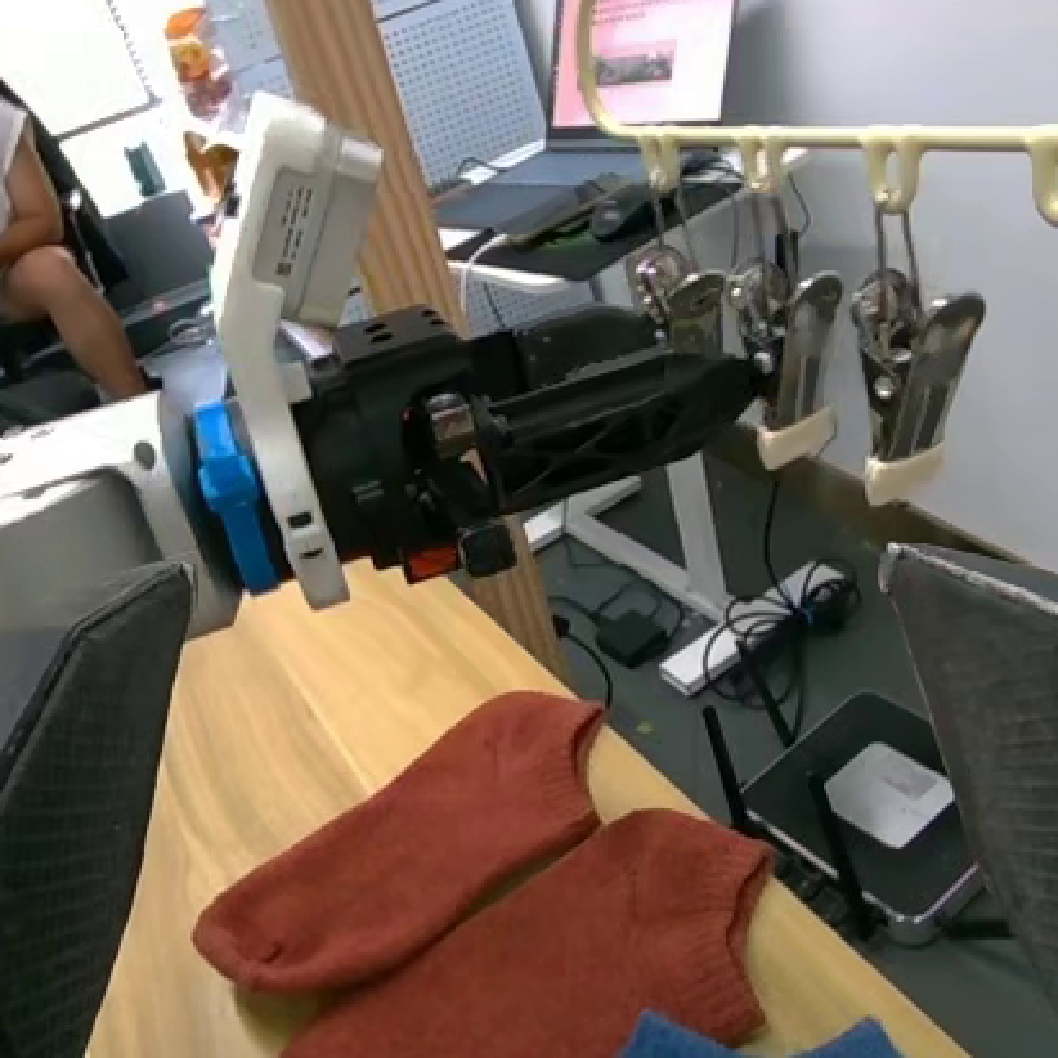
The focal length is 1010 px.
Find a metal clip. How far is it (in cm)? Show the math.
Position in the image: (915, 346)
Edge pixels: (856, 326), (966, 353)
Size in pixels = sqrt((966 - 856)**2 + (353 - 326)**2) = 113 px
Real size ~ 2.5 cm
Distance = focal length * real size / size in pixels = 1010 * 2.5 / 113 = 22.3 cm
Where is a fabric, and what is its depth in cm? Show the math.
Position in the image: (356, 899)
Edge pixels: (237, 982), (597, 724)
Size in pixels = sqrt((597 - 237)**2 + (982 - 724)**2) = 443 px
Real size ~ 18.3 cm
Distance = focal length * real size / size in pixels = 1010 * 18.3 / 443 = 41.7 cm
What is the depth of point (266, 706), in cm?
54.9
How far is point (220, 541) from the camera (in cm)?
24.9
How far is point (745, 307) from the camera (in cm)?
24.3
